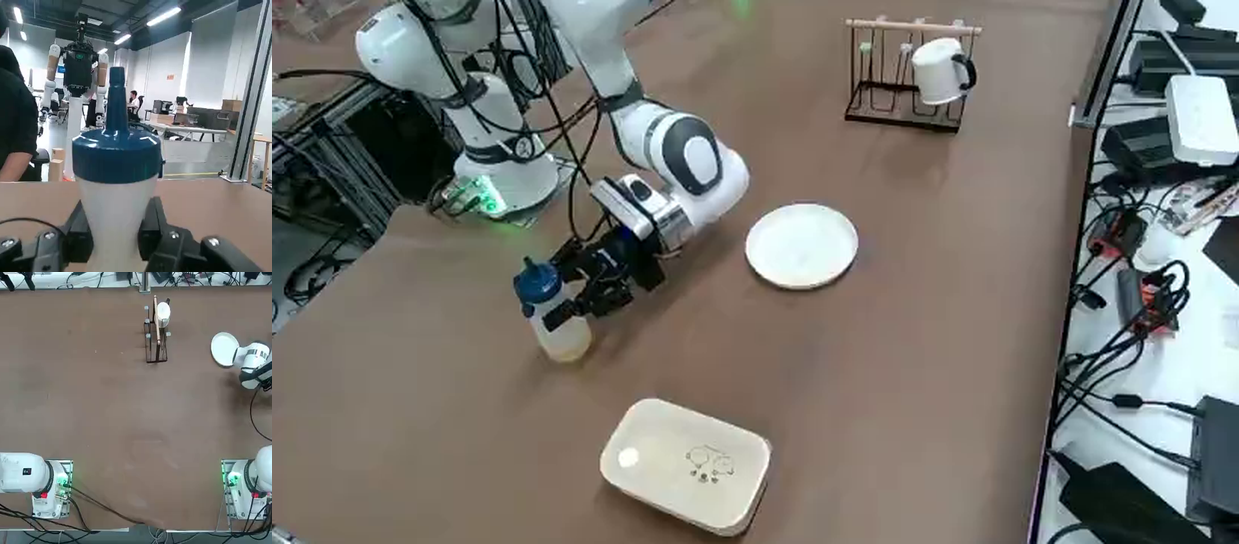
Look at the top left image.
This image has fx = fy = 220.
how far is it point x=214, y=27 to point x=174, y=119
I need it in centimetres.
366.5 cm

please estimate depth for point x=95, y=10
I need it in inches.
234.8 in

